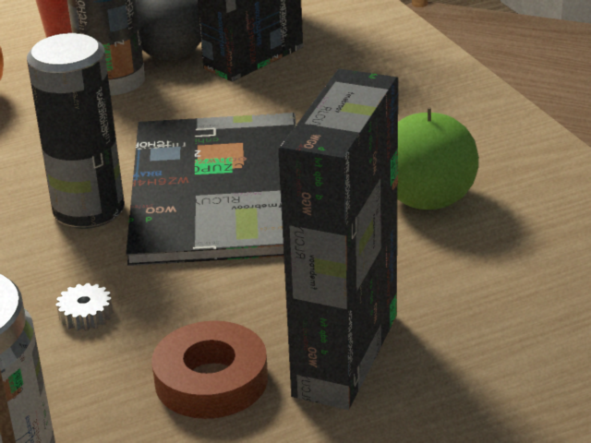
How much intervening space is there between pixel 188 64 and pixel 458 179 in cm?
33.6

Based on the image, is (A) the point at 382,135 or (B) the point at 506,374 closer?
(A) the point at 382,135

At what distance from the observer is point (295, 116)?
1073mm

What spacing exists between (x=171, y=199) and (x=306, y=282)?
0.25m

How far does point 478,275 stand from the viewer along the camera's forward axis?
902mm

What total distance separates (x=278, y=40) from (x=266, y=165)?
194 mm

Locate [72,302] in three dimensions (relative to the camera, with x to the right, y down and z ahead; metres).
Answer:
(-0.146, 0.053, 0.874)

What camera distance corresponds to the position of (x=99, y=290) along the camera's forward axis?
34.81 inches

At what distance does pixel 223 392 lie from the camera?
785 millimetres

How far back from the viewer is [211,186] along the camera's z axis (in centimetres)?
98.9

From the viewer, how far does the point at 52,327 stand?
87.3 cm

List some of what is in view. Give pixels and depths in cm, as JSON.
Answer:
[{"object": "gear", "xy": [84, 307], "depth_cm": 86.9}, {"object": "box", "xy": [340, 234], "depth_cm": 72.5}]

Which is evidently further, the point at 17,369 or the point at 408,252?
the point at 408,252

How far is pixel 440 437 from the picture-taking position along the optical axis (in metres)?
0.77

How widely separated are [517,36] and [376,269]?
147.8 cm

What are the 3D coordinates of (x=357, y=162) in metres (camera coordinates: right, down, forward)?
(0.034, -0.032, 0.722)

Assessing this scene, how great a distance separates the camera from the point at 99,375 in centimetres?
83.1
